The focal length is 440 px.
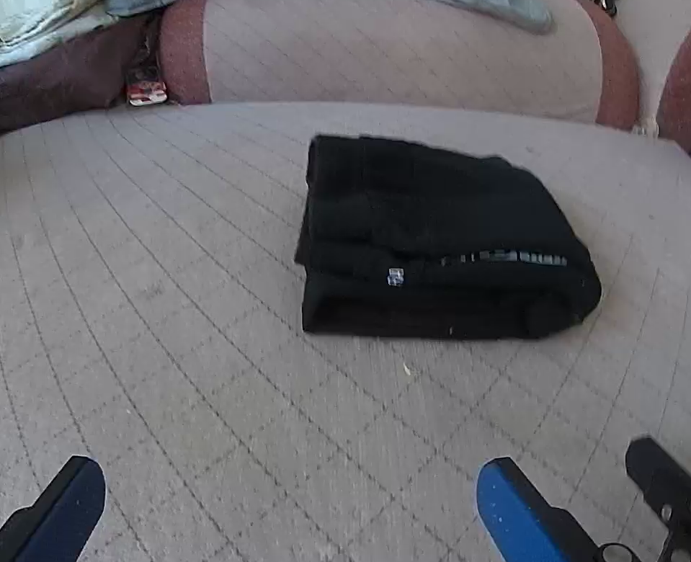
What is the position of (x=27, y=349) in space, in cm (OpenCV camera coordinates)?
(-21.0, 4.0, 23.8)

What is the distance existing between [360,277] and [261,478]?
0.121m

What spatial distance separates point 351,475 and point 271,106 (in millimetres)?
526

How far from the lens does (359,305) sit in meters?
0.257

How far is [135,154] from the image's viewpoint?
46.7 centimetres

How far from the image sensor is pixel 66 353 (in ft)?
0.781

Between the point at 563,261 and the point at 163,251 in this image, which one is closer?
the point at 563,261

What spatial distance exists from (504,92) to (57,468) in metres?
0.707

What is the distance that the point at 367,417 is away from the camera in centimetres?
21.7

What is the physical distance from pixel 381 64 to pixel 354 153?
1.245 feet

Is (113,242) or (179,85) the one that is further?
(179,85)

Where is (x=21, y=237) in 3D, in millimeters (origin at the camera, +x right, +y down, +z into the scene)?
(-303, -51, 340)

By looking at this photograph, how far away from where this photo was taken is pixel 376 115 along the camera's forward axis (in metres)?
0.558

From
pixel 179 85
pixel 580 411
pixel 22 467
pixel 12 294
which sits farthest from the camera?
pixel 179 85

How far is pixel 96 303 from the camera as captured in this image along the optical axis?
10.82 inches

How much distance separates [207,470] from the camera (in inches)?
7.37

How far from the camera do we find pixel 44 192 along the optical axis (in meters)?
0.404

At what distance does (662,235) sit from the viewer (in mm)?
372

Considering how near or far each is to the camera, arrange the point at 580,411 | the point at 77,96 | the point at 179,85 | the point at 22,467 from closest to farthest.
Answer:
the point at 22,467 → the point at 580,411 → the point at 77,96 → the point at 179,85

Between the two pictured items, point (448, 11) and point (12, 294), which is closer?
point (12, 294)

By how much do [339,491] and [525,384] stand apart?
0.125 m

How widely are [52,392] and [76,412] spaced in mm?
26

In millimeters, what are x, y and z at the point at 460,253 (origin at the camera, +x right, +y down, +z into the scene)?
(65, -16, 246)
